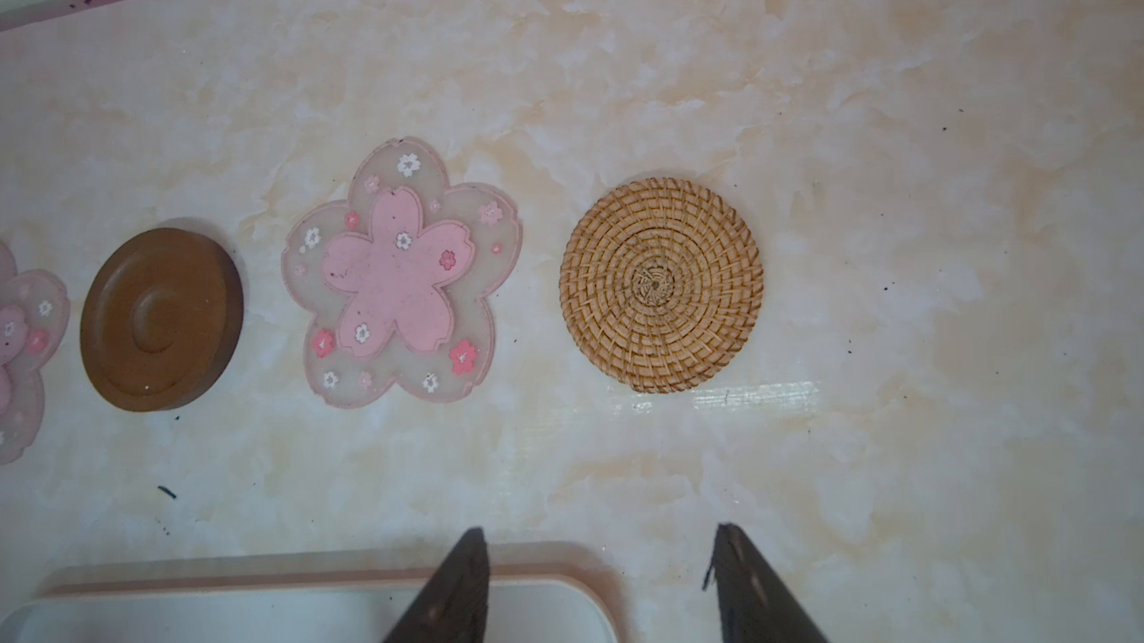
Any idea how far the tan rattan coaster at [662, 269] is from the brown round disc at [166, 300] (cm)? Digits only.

31.4

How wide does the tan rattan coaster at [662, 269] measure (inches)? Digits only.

4.2

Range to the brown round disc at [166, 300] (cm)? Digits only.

28.7

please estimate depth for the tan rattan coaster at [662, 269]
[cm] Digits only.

24.4

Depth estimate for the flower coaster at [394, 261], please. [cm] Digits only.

27.4

